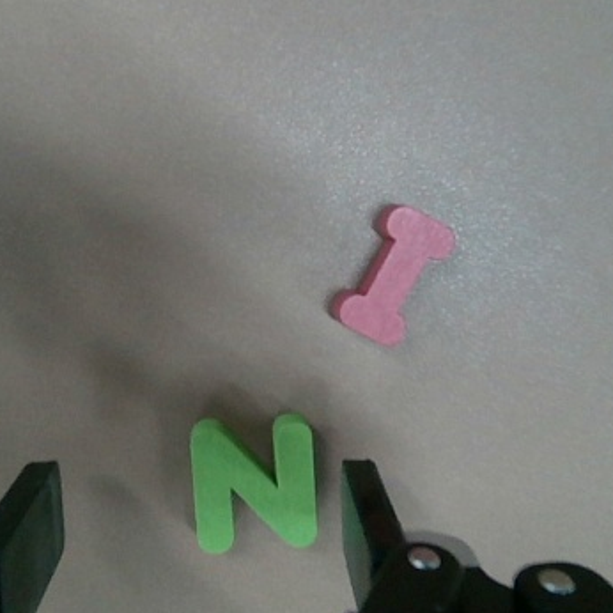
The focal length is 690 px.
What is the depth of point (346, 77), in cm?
16.2
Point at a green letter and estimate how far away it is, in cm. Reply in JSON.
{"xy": [225, 468], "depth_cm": 16.2}
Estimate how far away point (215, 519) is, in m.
0.163
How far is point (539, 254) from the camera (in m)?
0.167
